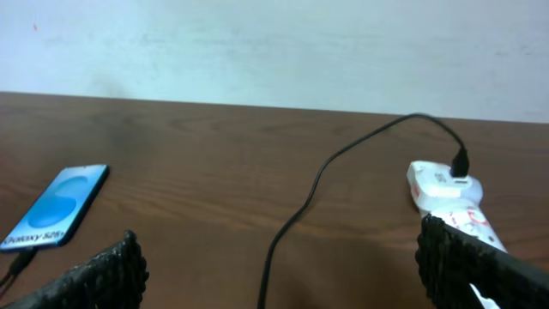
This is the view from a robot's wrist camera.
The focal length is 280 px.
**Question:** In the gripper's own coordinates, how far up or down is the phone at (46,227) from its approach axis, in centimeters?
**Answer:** 15.8cm down

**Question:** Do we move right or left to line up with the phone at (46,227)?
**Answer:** left

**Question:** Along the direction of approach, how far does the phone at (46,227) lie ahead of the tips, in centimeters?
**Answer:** 20.3cm

